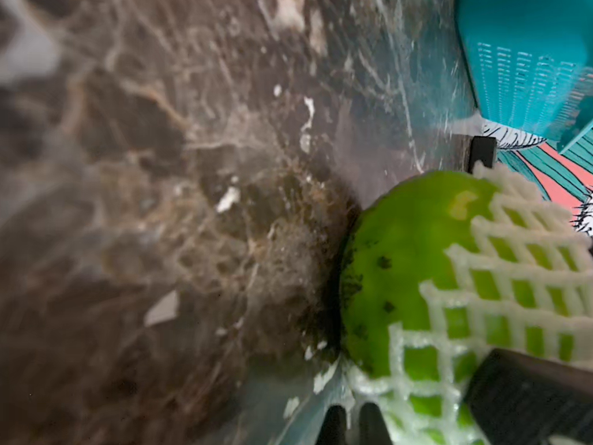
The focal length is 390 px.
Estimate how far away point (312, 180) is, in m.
0.100
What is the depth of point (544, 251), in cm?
9.6
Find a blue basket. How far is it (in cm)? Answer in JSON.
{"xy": [558, 48], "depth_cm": 23.7}
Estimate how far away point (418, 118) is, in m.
0.203
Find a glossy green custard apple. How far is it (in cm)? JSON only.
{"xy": [469, 272], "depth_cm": 9.1}
